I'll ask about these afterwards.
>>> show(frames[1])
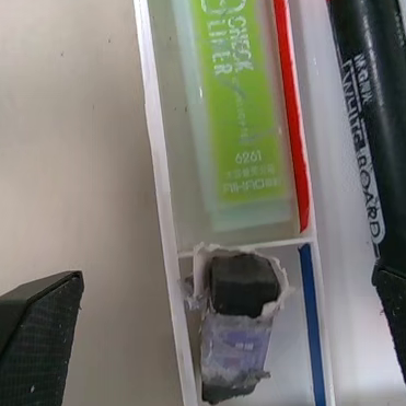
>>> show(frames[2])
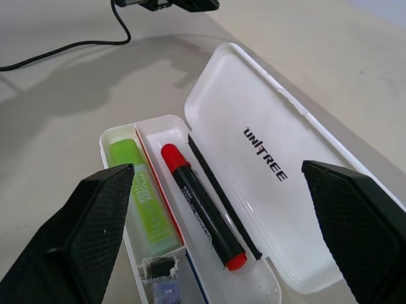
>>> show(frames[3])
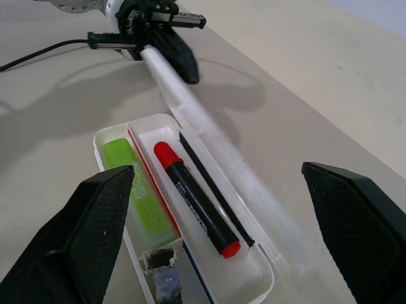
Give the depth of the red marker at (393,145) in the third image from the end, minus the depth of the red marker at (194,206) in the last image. -4 in
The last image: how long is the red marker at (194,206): roughly 5 in
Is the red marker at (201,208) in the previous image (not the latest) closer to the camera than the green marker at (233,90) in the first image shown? nope
